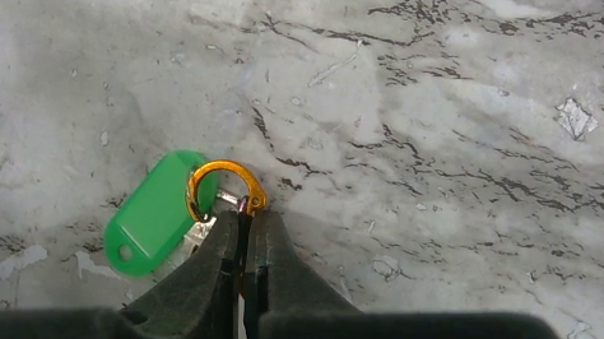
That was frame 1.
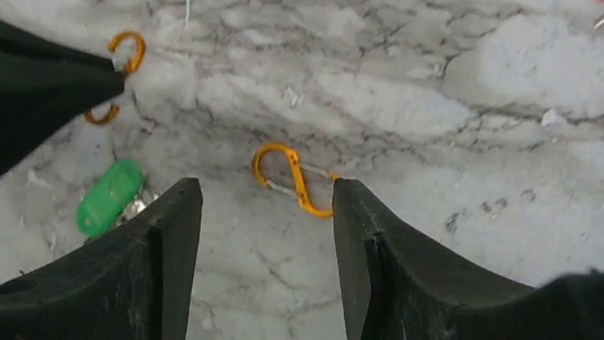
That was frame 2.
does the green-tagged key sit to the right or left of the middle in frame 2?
left
